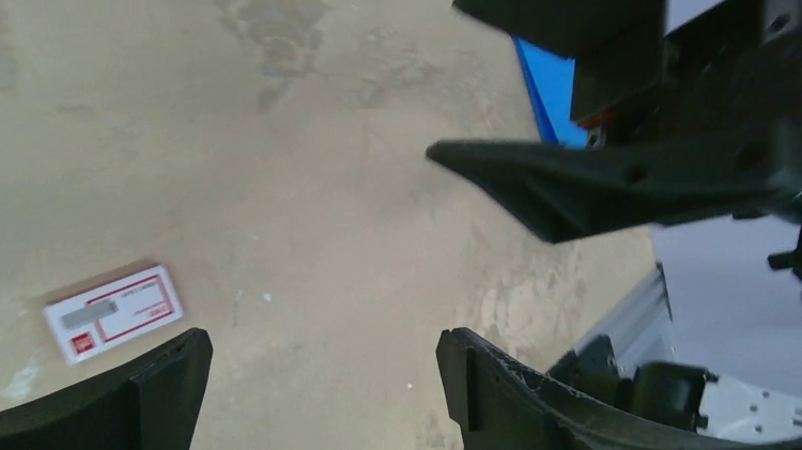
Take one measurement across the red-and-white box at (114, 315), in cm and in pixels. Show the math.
Real size ≈ 3.8 cm
Edge pixels: (102, 284), (125, 341)
Apparent size = √((125 − 102)² + (341 − 284)²) = 61 px
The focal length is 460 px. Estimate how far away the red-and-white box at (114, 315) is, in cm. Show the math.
Depth = focal length × real size / apparent size = 460 × 3.8 / 61 = 28.7 cm
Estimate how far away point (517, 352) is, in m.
0.517
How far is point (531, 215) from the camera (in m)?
0.217
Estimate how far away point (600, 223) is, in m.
0.197
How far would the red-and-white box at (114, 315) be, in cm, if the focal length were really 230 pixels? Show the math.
Depth = focal length × real size / apparent size = 230 × 3.8 / 61 = 14.3 cm
